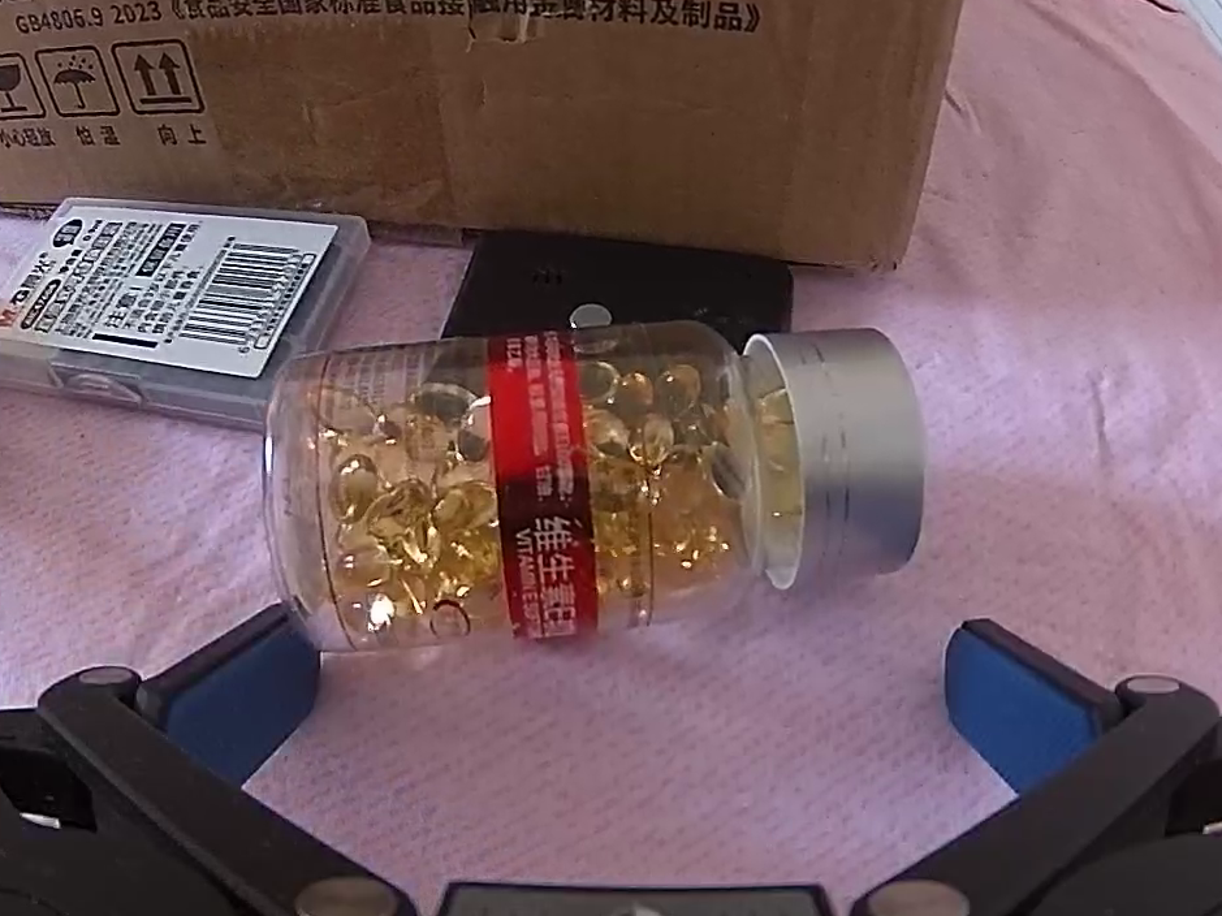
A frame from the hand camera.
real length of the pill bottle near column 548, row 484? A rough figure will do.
Roughly 92 millimeters.
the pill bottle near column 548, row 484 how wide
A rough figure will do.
Roughly 42 millimeters.
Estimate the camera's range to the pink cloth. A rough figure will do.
Roughly 176 millimeters.
